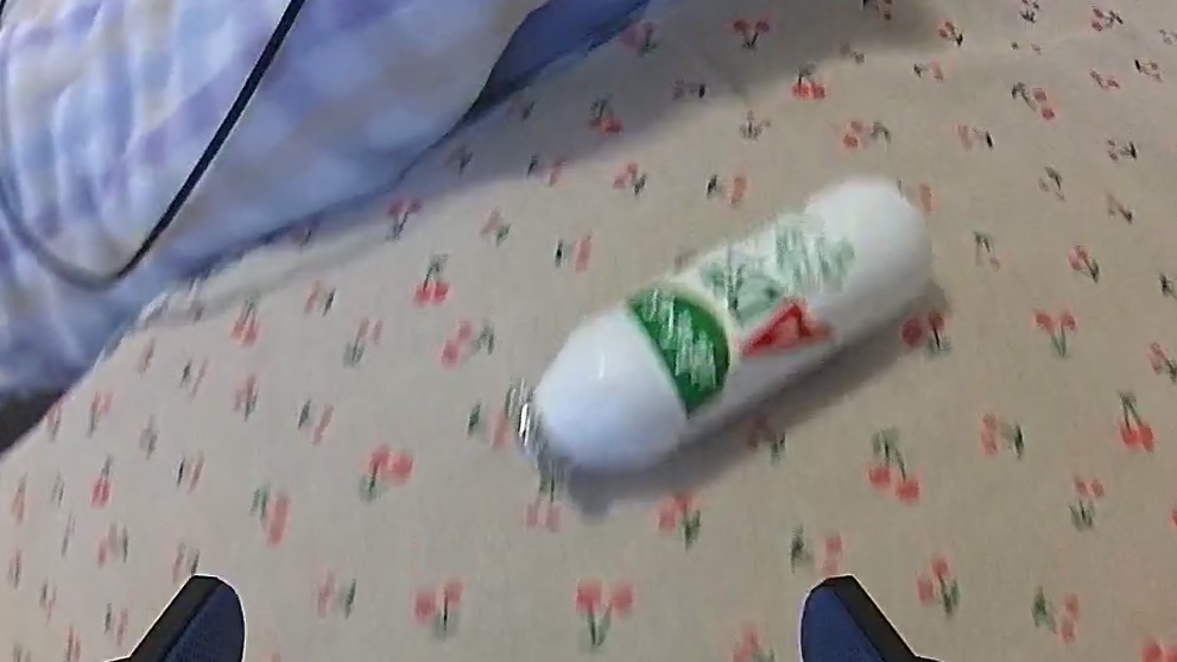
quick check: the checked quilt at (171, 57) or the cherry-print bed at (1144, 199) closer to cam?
cherry-print bed
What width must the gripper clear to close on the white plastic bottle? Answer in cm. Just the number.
3.9
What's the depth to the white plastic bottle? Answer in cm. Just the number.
17.1
